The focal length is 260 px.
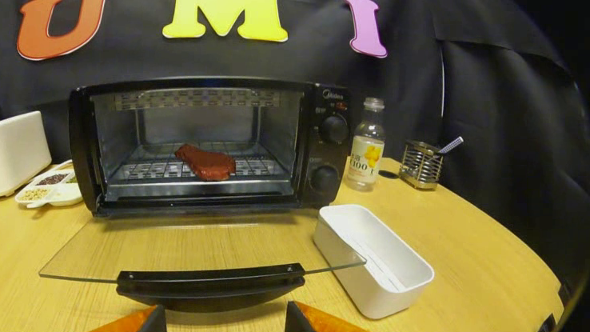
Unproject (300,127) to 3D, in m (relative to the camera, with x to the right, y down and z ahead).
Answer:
(0.008, -0.052, 0.303)

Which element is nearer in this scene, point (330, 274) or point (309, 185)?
point (330, 274)

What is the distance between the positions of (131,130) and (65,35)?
44.0 centimetres

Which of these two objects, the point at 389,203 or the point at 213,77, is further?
the point at 389,203

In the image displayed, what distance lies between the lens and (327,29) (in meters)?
0.665

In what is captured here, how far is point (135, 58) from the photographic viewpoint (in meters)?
0.490

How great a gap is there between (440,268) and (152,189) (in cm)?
38.5

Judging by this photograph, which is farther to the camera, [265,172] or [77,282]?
[265,172]

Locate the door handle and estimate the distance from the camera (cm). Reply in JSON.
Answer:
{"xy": [209, 286], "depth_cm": 13.9}

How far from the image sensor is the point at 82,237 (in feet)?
0.707

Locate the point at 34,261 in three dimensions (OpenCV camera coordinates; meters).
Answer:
(-0.278, 0.110, 0.149)

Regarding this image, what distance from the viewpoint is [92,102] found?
208mm

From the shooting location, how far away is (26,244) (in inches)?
6.50

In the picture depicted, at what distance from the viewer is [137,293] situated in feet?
0.399

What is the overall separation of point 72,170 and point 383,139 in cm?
59.8

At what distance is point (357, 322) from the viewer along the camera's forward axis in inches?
6.93

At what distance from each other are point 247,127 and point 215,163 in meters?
0.209

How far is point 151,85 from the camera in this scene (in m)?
0.223
